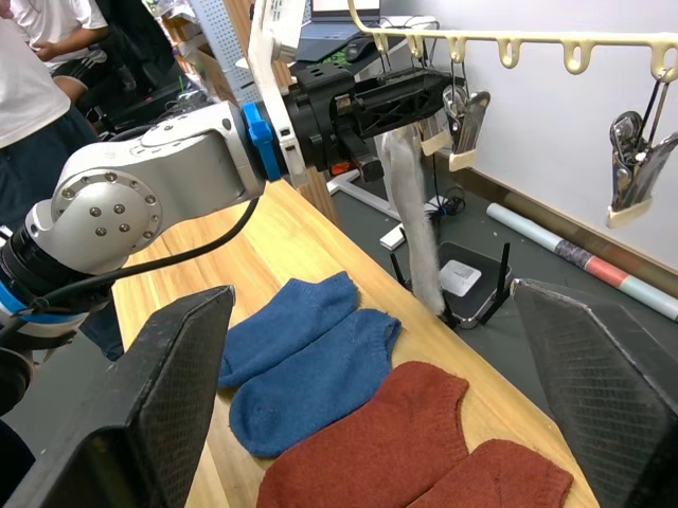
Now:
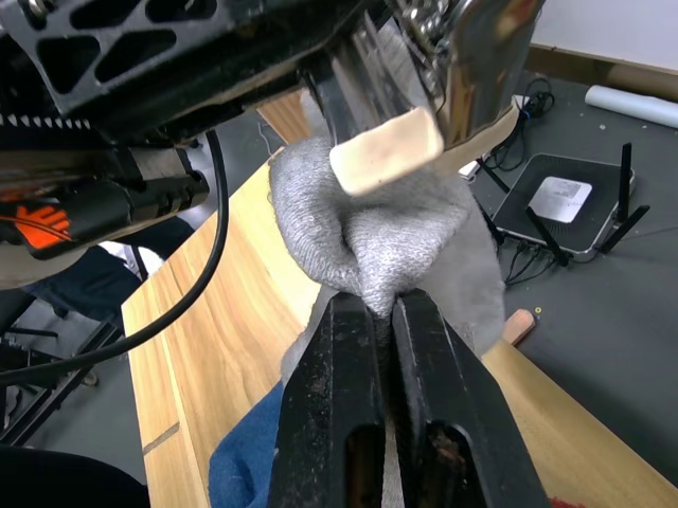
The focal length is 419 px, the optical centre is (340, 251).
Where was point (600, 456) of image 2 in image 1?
[456, 348]
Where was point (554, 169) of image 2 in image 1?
[457, 255]
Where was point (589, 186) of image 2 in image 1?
[479, 273]
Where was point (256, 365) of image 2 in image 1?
[238, 304]
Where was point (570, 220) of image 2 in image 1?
[462, 295]
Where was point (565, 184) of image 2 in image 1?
[462, 268]
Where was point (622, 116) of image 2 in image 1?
[509, 229]
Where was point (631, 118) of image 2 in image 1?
[515, 232]
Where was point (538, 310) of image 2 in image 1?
hidden
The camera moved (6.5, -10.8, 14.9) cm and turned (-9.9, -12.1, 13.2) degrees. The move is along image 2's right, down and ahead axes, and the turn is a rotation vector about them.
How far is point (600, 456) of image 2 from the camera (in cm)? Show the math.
Match in image 1: (456, 348)
Lens distortion: small
With the camera's turn undone = (456, 348) rotated by (9.9, 12.1, -13.2) degrees = (567, 238)
Parallax in y = 238 - 456 = -218 px
Pixels from centre = 238 - 251 = -13 px
Depth = (focal length * move down - pixels from centre * move ahead) / parallax = (419 * (-10.8) - (-13) * 14.9) / (-218) = (-4525.2 - (-193.7)) / (-218) = -4331.5 / (-218) = 19.9 cm
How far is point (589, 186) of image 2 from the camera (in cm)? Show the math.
Match in image 1: (479, 273)
Lens distortion: small
With the camera's turn undone = (479, 273) rotated by (9.9, 12.1, -13.2) degrees = (581, 152)
Parallax in y = 152 - 186 = -34 px
Pixels from centre = 152 - 251 = -99 px
Depth = (focal length * move down - pixels from centre * move ahead) / parallax = (419 * (-10.8) - (-99) * 14.9) / (-34) = (-4525.2 - (-1475.1)) / (-34) = -3050.1 / (-34) = 89.7 cm
